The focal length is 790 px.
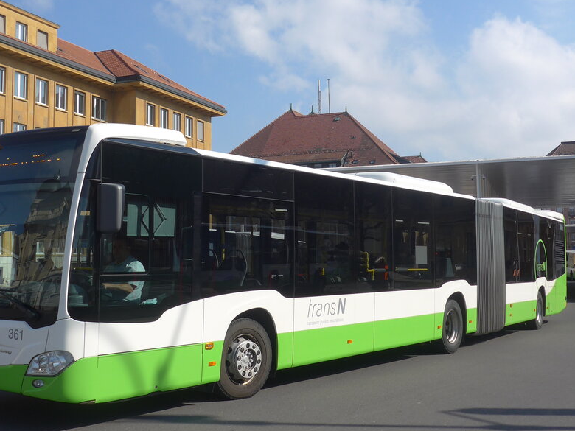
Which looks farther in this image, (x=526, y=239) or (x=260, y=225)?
(x=526, y=239)

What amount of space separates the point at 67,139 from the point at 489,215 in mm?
10241

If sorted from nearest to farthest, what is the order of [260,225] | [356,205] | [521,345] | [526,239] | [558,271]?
1. [260,225]
2. [356,205]
3. [521,345]
4. [526,239]
5. [558,271]

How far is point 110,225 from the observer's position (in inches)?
266

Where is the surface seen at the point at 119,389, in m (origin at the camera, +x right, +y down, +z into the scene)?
(-1.52, 1.57, 7.13)

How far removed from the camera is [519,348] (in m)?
14.1

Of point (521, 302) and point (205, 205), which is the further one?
point (521, 302)

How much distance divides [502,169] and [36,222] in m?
34.3

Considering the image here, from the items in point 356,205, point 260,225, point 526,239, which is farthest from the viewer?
point 526,239

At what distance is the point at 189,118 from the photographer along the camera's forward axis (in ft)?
180

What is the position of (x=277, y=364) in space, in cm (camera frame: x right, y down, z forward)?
(-12, 171, 919)

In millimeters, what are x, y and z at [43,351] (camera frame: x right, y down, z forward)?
(-2107, 1177, 6751)

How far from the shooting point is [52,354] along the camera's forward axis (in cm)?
673

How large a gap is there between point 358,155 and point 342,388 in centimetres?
6783

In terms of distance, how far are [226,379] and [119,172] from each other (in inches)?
105

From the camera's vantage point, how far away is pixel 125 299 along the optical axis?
7.24 meters

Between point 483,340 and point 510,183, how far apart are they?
30.7m

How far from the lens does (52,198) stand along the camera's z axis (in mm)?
7009

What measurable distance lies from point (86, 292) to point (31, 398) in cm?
261

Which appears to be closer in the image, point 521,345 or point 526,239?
point 521,345

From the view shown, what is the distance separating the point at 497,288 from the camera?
1543 centimetres

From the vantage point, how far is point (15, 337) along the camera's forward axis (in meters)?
6.87

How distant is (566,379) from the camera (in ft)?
34.2
